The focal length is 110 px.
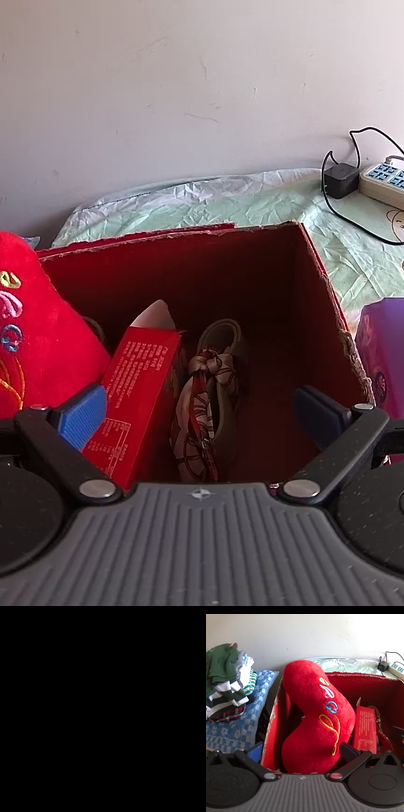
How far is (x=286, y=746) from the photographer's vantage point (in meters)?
0.152

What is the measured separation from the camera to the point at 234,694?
295 mm

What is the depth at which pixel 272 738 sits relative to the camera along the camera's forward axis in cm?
14.7

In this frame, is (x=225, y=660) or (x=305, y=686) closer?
(x=305, y=686)

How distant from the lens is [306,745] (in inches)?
5.68

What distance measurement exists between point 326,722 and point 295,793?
116 mm

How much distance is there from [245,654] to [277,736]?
1.246 ft

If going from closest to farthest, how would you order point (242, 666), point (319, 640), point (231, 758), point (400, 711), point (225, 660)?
point (231, 758) < point (400, 711) < point (225, 660) < point (242, 666) < point (319, 640)

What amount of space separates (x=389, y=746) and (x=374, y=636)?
0.539 metres

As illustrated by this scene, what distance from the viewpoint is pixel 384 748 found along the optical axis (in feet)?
0.575

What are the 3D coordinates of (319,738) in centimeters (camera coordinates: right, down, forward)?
(1.9, 3.4, 14.6)

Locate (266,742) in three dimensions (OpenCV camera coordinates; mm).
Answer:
(-47, 36, 130)

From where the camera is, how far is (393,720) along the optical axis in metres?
0.238

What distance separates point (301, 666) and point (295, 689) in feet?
0.134

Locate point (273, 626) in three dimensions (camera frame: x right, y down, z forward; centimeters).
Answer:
(-14.4, -40.7, 40.3)

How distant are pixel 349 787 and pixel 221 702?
1.359 ft

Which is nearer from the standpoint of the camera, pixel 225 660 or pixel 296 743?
pixel 296 743

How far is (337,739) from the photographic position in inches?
5.84

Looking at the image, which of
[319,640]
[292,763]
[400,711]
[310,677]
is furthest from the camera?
[319,640]

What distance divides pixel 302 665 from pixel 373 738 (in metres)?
0.169

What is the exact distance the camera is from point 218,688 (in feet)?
0.879

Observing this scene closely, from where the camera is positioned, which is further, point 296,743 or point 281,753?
point 281,753

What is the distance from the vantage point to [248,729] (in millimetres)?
315
